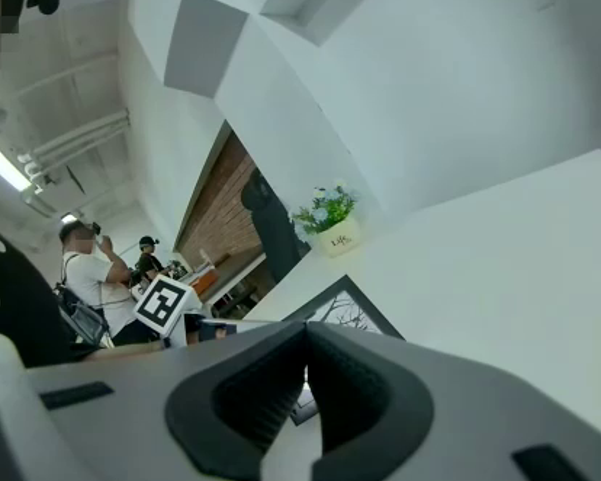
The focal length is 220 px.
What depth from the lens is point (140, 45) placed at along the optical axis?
104.1cm

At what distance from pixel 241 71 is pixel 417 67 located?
1.772 ft

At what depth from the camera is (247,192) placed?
3.695ft

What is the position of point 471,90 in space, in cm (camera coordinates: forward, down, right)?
(38.4, -36.7, 42.6)

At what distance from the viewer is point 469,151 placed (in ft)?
1.565

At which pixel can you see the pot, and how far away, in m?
(336, 224), 0.553 m

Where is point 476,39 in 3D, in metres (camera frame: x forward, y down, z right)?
(0.299, -0.463, 0.413)

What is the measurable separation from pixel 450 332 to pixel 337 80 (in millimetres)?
710

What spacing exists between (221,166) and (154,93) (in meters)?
0.780

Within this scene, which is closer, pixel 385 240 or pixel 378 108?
pixel 385 240

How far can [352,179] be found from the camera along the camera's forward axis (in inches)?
22.59

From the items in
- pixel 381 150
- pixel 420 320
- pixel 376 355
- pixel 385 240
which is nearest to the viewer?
pixel 376 355

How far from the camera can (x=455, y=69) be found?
0.377 m

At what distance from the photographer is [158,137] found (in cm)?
158.5

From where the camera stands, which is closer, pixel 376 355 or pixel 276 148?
pixel 376 355

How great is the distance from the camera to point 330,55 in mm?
559

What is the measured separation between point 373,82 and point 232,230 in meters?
1.658

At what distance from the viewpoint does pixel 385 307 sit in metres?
0.310
